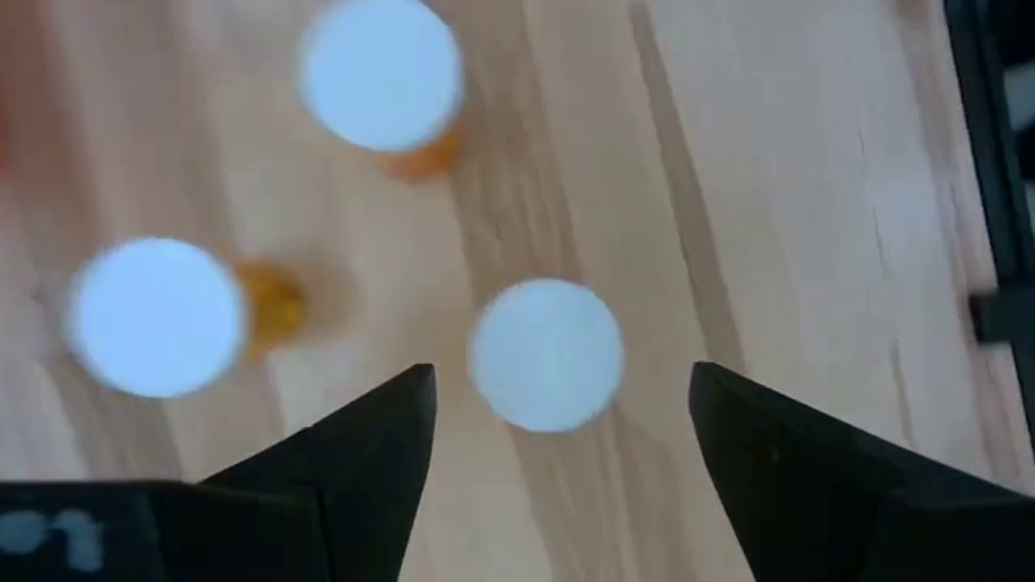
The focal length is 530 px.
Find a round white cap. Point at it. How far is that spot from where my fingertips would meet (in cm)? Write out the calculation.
Where the fingertips would meet: at (570, 387), depth ≈ 11.0 cm
Round white cap: at (544, 345), depth ≈ 15.3 cm
Ahead = object depth - fingertip depth = 15.3 - 11.0 = 4.3 cm
Right of the fingertips ≈ -0.4 cm
Down from the fingertips ≈ -0.5 cm
Total distance = √(ahead² + right² + down²) = √(4.3² + (-0.4)² + (-0.5)²) = 4.3 cm
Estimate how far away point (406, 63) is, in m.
0.148
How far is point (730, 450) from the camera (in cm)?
8.9
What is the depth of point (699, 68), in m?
0.222
